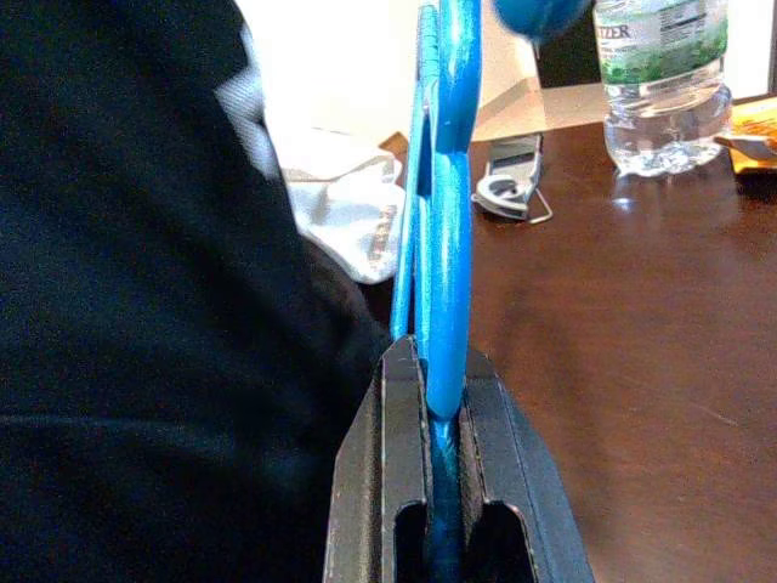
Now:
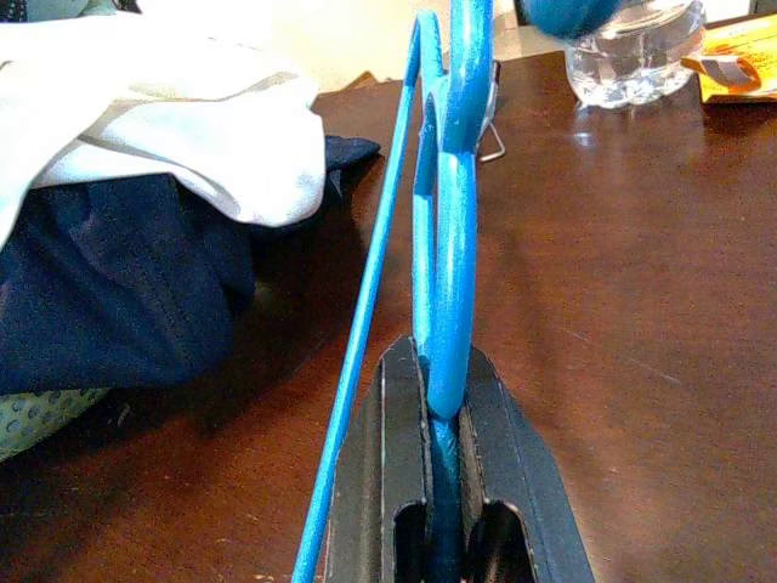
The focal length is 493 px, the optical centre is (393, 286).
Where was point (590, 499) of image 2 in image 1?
[661, 526]
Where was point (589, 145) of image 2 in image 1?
[630, 209]
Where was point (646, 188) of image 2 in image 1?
[688, 249]
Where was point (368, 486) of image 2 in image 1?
on the gripper
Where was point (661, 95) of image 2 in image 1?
[695, 165]
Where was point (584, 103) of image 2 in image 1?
[623, 171]
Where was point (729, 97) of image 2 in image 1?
[760, 169]
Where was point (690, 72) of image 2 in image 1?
[721, 146]
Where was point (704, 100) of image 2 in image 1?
[736, 171]
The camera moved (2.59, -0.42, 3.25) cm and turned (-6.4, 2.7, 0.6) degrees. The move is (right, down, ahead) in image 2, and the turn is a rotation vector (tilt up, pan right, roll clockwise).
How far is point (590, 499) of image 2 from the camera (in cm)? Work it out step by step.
Match in image 1: (661, 526)
Lens distortion: small
With the camera's turn undone = (661, 526) rotated by (6.4, -2.7, -0.6) degrees = (623, 454)
Parallax in y = 454 − 499 = -45 px
Pixels from centre = 454 − 286 = 168 px
Depth = (focal length × move down − pixels from centre × move ahead) / parallax = (493 × (-0.42) − 168 × 3.25) / (-45) = (-207.06 − 546) / (-45) = -753.06 / (-45) = 16.7 cm
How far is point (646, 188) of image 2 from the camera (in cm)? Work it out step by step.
Match in image 1: (688, 249)
Lens distortion: small
With the camera's turn undone = (688, 249) rotated by (6.4, -2.7, -0.6) degrees = (661, 192)
Parallax in x = 661 − 646 = 15 px
Pixels from centre = 661 − 393 = 268 px
Depth = (focal length × move right − pixels from centre × move ahead) / parallax = (493 × 2.59 − 268 × 3.25) / 15 = (1276.87 − 871) / 15 = 405.87 / 15 = 27.1 cm
